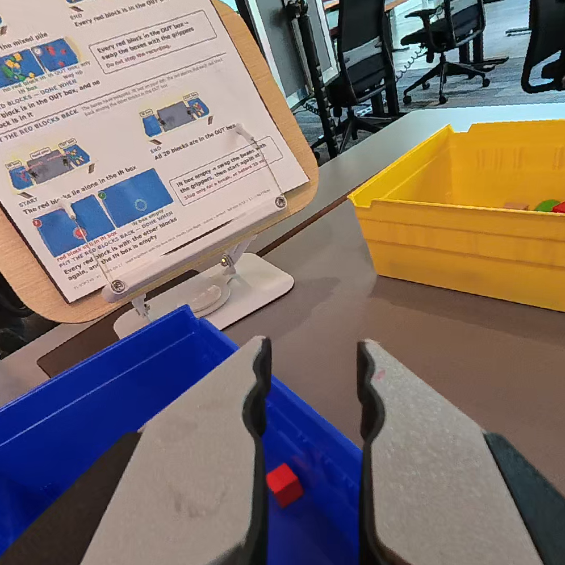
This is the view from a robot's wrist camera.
So how far away from us is pixel (241, 462) in this picture (centimetres)? Format: JSON

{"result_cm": 8.2}

Would pixel (397, 308) be farther from the viewpoint than pixel (166, 522)? Format: JSON

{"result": true}

For this photo, is pixel (244, 203) or pixel (294, 105) closer to the camera? Format: JSON

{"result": "pixel (244, 203)"}

Say the depth of pixel (425, 215). Use centimetres. Format: JSON

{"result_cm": 46.1}

Give the depth of pixel (32, 32) relative to the camera. Use centimetres. Format: JSON

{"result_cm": 49.6}

